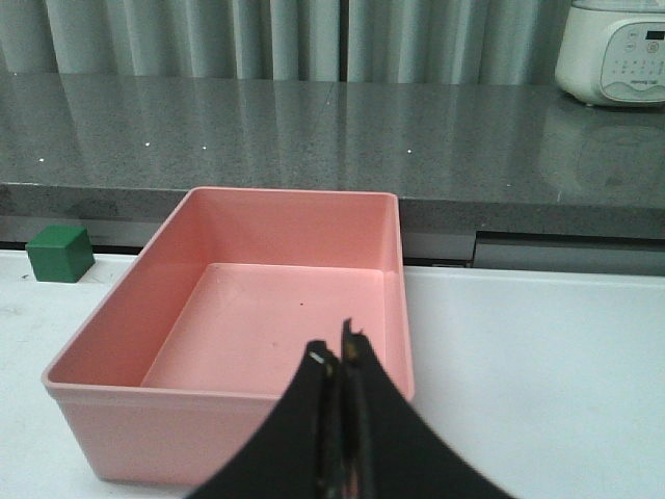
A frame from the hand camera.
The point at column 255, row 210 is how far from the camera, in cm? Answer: Approx. 59.9 cm.
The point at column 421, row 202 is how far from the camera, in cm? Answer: Approx. 60.1 cm.
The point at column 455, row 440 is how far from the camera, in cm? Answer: Approx. 41.4 cm.
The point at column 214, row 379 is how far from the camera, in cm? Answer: Approx. 46.6 cm.
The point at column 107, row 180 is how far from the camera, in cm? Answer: Approx. 63.5 cm.
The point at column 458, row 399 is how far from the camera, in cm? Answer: Approx. 45.1 cm.
